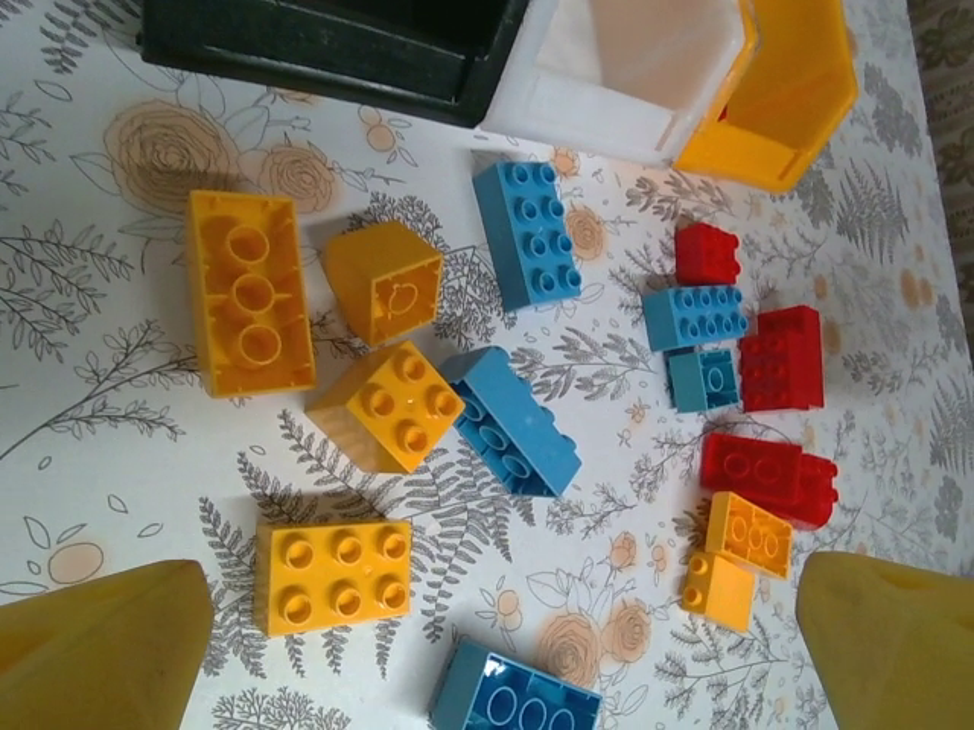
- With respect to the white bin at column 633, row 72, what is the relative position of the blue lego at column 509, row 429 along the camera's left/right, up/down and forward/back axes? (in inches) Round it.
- 3 inches left, then 7 inches down, then 3 inches back.
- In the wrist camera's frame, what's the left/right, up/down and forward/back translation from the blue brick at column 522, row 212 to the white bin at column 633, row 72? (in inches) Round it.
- 2 inches right, then 4 inches up, then 2 inches forward.
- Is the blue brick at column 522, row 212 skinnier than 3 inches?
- Yes.
